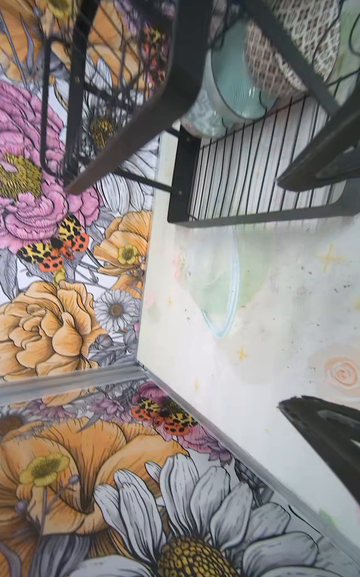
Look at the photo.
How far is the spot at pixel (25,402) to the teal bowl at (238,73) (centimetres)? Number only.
71.3

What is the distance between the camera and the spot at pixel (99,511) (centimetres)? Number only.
27.9

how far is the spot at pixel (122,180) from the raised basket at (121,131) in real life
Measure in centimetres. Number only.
49.1

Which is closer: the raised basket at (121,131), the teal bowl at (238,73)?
raised basket

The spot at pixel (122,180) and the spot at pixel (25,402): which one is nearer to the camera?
spot at pixel (25,402)

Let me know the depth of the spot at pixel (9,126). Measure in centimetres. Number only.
43.3

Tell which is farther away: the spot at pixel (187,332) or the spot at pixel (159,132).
spot at pixel (187,332)

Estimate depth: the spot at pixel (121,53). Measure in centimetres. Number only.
53.6

